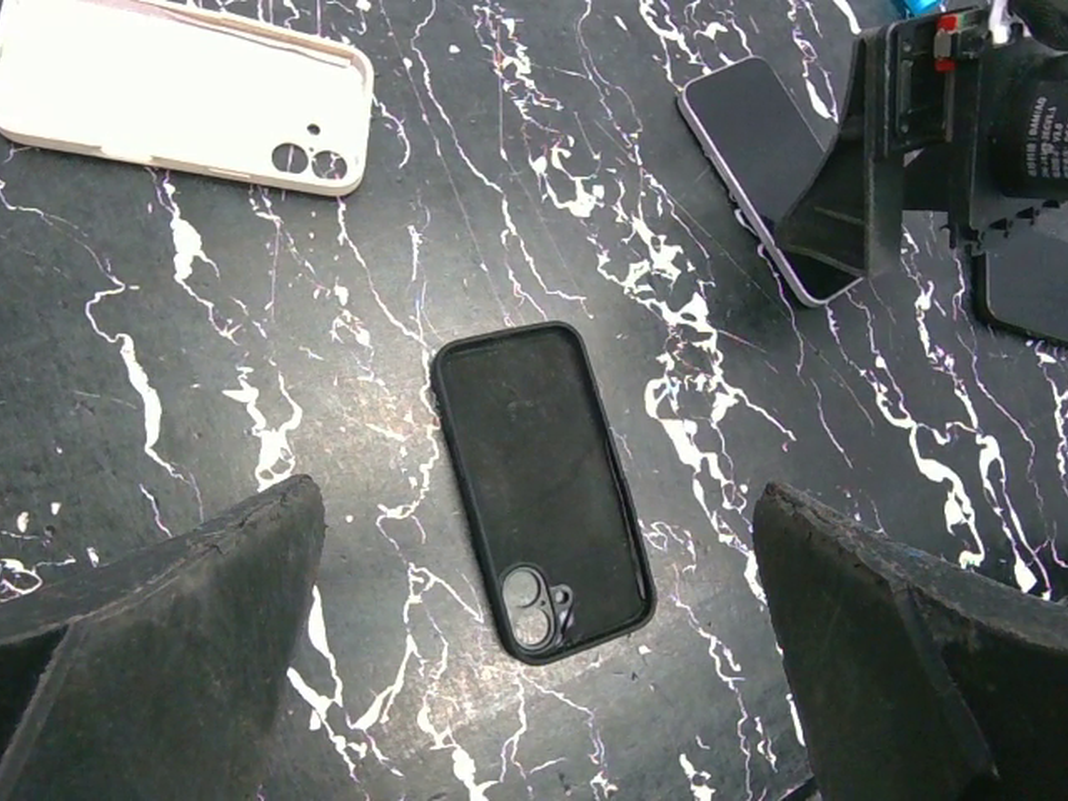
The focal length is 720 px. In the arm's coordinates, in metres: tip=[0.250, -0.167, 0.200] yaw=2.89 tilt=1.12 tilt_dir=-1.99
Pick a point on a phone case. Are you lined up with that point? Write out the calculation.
Phone case: pixel (141, 82)
Spot straight below the gripper: (406, 533)
Error right in the picture ≈ -0.127 m
Error up in the picture ≈ 0.191 m
Picture right, in the arm's axes = (cos(yaw), sin(yaw)) = (cos(2.89), sin(2.89)) = (-0.969, 0.249)
Picture up, in the arm's axes = (-sin(yaw), cos(yaw)) = (-0.249, -0.969)
Move = error right × picture right + error up × picture up = -0.127 × (-0.969, 0.249) + 0.191 × (-0.249, -0.969) = (0.076, -0.217) m
Target = tip + move = (0.250, -0.167) + (0.076, -0.217) = (0.326, -0.384) m
Distance to move = √(0.076² + (-0.217)²) = 0.230 m
Lined up (within 0.02 m)? 0.230 ≥ 0.02, so no
